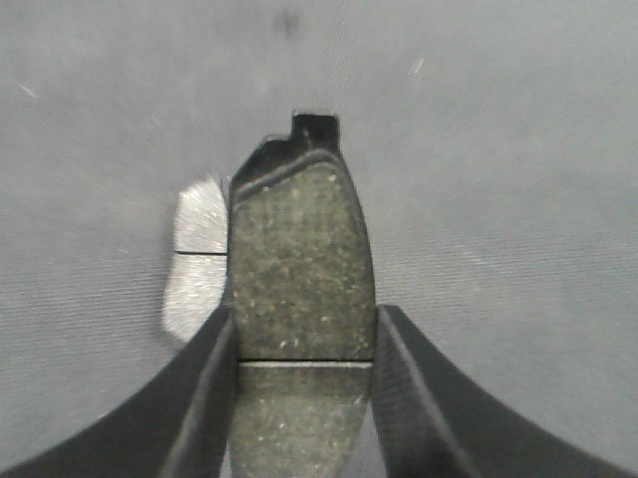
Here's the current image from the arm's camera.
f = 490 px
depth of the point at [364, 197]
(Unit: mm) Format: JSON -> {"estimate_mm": 330}
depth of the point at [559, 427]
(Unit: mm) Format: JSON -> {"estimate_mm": 297}
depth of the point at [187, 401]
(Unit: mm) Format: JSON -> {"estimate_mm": 80}
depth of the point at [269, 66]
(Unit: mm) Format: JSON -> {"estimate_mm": 355}
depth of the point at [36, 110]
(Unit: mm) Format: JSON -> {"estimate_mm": 327}
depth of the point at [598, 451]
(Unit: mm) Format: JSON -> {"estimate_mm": 295}
